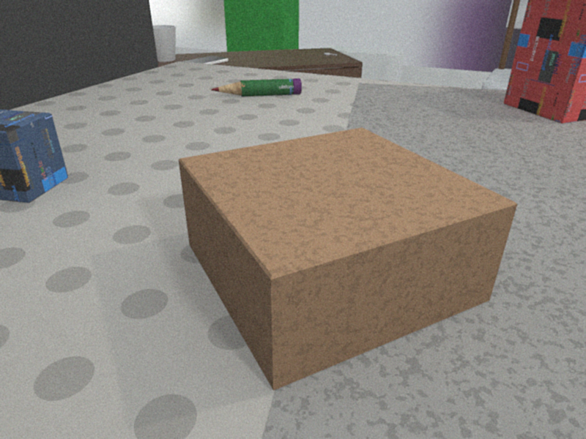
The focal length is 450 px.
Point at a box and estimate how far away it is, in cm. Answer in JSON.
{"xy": [338, 244], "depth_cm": 14.2}
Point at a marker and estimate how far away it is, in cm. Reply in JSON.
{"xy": [263, 87], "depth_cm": 48.3}
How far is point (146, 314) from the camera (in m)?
0.185
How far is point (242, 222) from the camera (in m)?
0.154
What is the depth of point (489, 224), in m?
0.166
